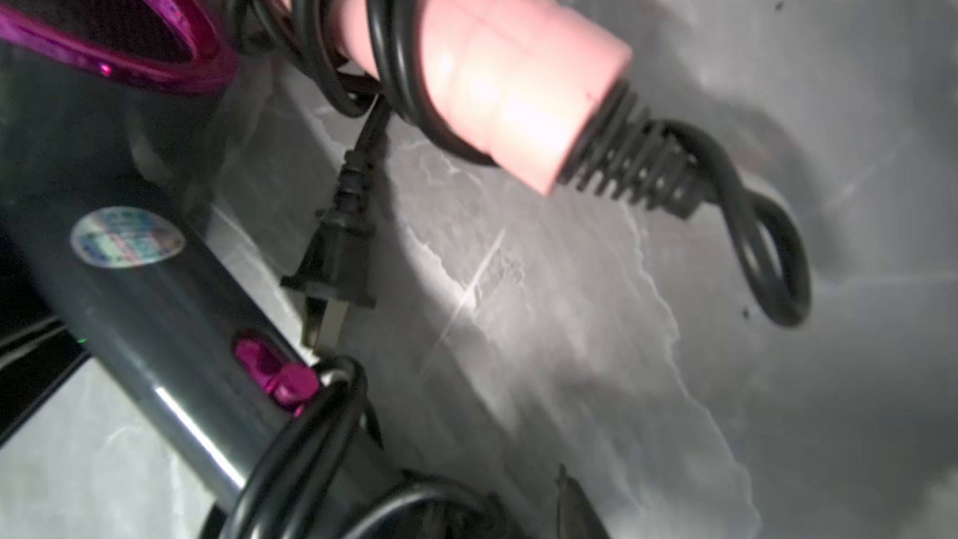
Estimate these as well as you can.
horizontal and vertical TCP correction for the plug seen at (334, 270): left by 1.7 inches / up by 1.7 inches
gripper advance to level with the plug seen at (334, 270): 1.3 inches
